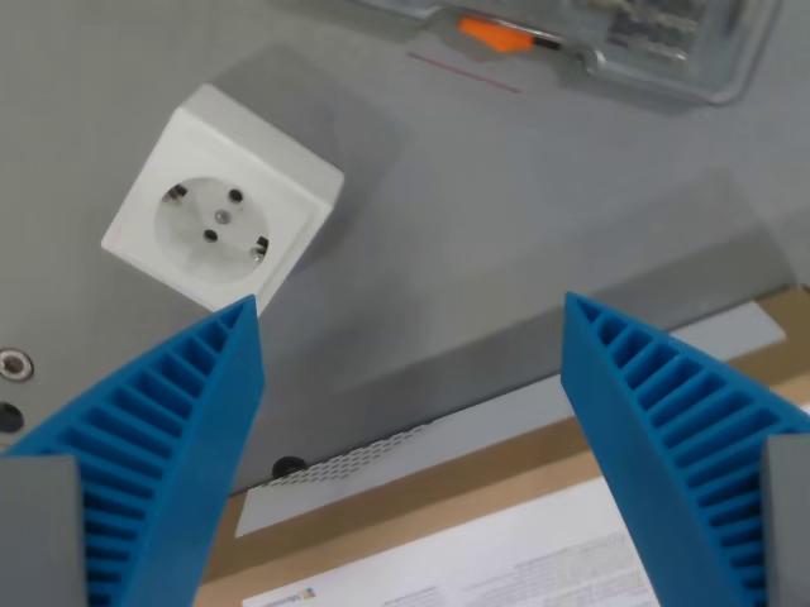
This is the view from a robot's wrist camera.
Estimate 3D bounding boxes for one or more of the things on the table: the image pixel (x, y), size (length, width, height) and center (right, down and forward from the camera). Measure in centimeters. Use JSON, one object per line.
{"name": "white power socket", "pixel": [225, 202], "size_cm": [6.1, 6.1, 5.0], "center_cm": [-6.6, -3.8, 29.1]}

